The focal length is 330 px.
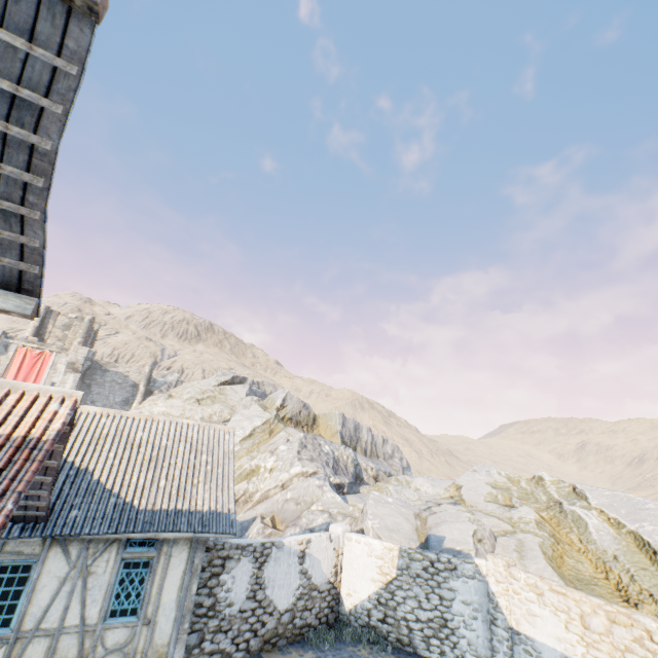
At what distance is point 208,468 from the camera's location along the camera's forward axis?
10.7m

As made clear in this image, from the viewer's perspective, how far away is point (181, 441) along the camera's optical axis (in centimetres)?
1106

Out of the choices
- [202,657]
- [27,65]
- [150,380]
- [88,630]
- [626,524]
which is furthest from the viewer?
[150,380]

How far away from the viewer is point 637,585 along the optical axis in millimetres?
10922

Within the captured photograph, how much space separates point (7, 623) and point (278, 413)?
2699 cm

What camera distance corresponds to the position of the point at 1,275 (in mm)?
4246

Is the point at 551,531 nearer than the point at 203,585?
No

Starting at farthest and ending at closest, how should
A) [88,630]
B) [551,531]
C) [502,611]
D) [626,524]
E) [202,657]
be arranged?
[551,531], [626,524], [502,611], [202,657], [88,630]

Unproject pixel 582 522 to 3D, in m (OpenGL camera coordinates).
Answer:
(10.89, -8.33, -14.14)

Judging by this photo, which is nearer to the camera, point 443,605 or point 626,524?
point 443,605

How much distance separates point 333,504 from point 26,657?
43.6 ft

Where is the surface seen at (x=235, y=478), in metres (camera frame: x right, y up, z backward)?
(-6.83, -10.98, -24.16)

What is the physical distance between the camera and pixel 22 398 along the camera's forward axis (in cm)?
624

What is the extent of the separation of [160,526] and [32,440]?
446 centimetres

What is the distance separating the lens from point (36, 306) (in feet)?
14.5

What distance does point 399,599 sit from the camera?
11.8 m

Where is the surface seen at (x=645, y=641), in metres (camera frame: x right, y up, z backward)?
(7.39, -7.29, -7.69)

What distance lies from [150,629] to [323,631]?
6131 mm

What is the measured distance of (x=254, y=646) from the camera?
10.0 metres

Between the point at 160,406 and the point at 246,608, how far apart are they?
3424cm

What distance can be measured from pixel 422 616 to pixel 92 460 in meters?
11.9

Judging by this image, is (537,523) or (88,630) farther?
(537,523)

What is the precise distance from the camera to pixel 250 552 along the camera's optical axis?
10.5m
